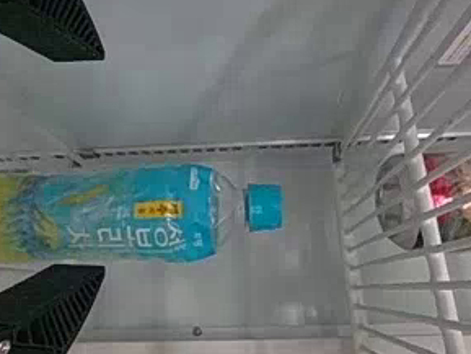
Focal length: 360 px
- Which item needs only a narrow doorway for the arm to carry it through, the blue-capped bottle at pixel (163,214) or the cap at pixel (264,194)?
1: the cap
2: the blue-capped bottle
- 1
- Centered and lined up on top of the cap at pixel (264,194), would the blue-capped bottle at pixel (163,214) extend past both ends of it?
1: yes
2: no
- 1
- If the cap at pixel (264,194) were moved slightly rightward in the frame, would it get farther from the blue-capped bottle at pixel (163,214) in the image?
1: no
2: yes
- 2
- To carry something from the blue-capped bottle at pixel (163,214) over to the cap at pixel (264,194), which direction in the camera image does the arm travel, right or left?
1: left
2: right
- 2
